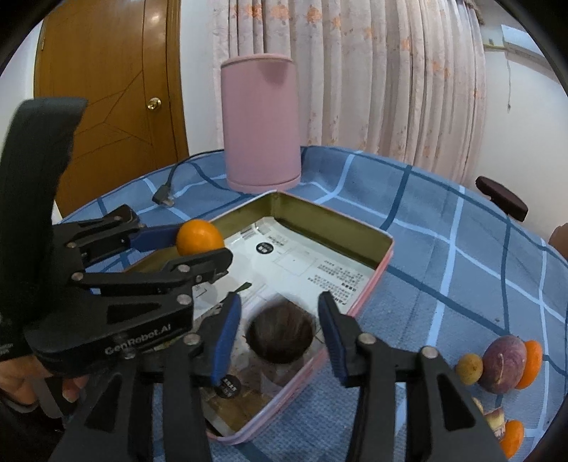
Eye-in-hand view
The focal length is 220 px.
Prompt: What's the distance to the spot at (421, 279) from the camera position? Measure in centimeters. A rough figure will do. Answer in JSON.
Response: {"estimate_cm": 19}

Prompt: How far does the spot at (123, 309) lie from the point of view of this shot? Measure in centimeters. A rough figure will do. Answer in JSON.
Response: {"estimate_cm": 7}

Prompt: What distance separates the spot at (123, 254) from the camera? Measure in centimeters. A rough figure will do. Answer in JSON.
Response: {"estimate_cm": 23}

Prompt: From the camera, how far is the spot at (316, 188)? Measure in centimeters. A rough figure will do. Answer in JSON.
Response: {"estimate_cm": 35}

